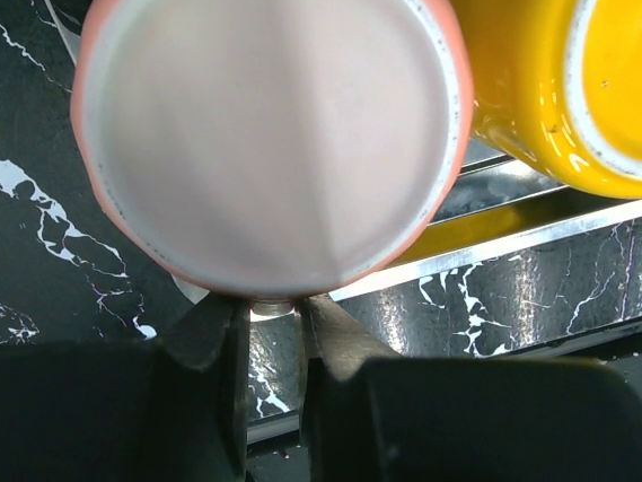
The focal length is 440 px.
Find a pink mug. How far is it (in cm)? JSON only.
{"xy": [270, 110], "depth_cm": 8.0}
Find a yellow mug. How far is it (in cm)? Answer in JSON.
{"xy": [552, 53], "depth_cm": 8.6}
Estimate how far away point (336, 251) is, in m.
0.093
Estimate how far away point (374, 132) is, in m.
0.083
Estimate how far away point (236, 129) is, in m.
0.081
